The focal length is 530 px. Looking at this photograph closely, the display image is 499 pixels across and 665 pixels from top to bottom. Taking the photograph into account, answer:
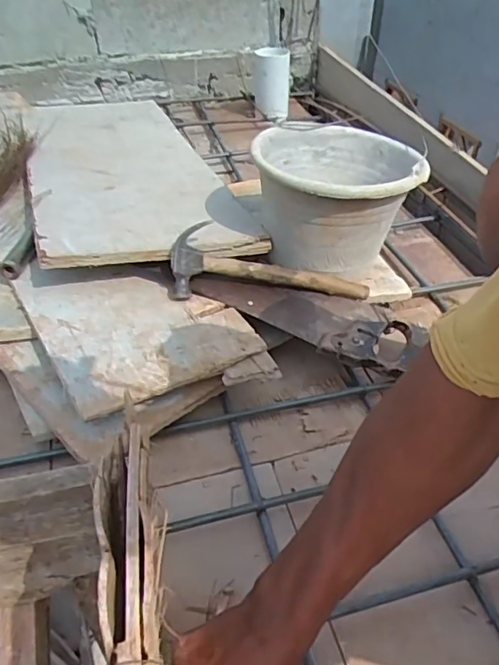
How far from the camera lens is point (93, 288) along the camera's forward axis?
2.287 ft

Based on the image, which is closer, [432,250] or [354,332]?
[354,332]

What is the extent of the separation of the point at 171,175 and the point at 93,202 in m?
0.199

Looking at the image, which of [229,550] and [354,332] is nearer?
[229,550]

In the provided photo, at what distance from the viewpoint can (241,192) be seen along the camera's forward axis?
40.31 inches

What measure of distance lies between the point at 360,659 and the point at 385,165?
0.654 m

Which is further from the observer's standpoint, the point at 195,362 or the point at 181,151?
the point at 181,151

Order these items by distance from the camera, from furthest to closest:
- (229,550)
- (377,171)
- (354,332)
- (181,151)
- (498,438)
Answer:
(181,151) → (377,171) → (354,332) → (229,550) → (498,438)

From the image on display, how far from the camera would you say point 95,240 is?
67.7 centimetres

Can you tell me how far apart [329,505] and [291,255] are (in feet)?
1.440

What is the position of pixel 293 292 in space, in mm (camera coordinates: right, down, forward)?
(60, -55, 719)

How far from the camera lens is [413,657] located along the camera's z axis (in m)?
0.470

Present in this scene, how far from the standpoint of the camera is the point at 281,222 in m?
0.685

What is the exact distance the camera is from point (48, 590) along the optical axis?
55.5 cm

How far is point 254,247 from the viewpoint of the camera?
0.724 metres

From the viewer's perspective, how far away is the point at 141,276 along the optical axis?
0.707m

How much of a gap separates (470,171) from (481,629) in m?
0.866

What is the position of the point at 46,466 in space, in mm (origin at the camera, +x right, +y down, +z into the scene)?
(-222, 146, 581)

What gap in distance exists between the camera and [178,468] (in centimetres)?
60.4

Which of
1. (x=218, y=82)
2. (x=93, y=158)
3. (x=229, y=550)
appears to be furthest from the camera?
(x=218, y=82)

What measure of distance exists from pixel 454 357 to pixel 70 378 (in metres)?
0.405

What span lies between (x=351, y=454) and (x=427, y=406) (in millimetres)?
58

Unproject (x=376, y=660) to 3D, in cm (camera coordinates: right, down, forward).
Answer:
(11.1, 28.8, 46.6)
